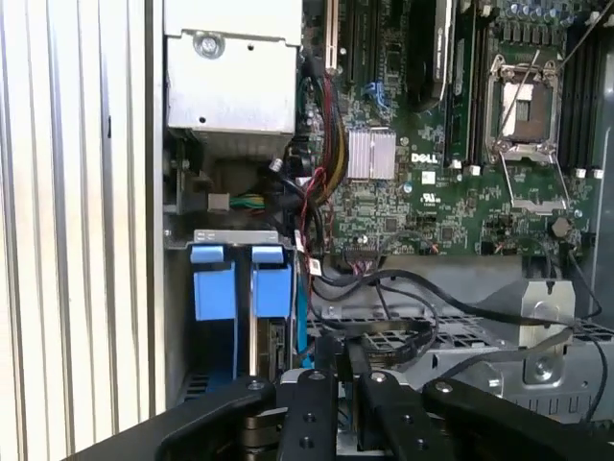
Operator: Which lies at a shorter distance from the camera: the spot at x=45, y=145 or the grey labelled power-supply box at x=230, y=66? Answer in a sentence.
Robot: The closer one is the grey labelled power-supply box at x=230, y=66.
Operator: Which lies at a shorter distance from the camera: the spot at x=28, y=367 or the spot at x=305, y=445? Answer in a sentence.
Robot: The closer one is the spot at x=305, y=445.
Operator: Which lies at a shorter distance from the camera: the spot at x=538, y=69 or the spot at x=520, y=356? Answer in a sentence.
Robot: The closer one is the spot at x=520, y=356.
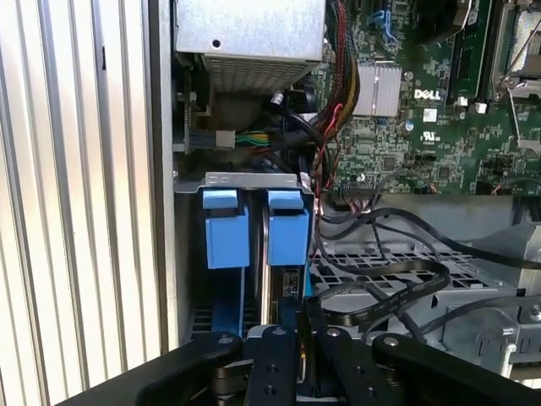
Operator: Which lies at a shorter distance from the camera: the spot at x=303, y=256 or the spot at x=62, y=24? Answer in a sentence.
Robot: The closer one is the spot at x=303, y=256.
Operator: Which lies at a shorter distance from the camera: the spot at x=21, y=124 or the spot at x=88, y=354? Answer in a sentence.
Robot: The closer one is the spot at x=21, y=124.
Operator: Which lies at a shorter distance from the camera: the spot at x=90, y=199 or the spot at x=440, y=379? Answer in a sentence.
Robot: The closer one is the spot at x=440, y=379.
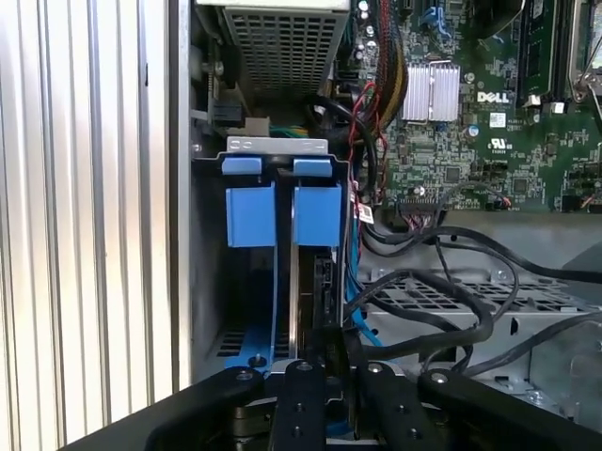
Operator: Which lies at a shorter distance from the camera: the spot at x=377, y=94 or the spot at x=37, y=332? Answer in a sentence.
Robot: The closer one is the spot at x=377, y=94.
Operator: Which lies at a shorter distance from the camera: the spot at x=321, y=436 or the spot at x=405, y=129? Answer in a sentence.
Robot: The closer one is the spot at x=321, y=436.
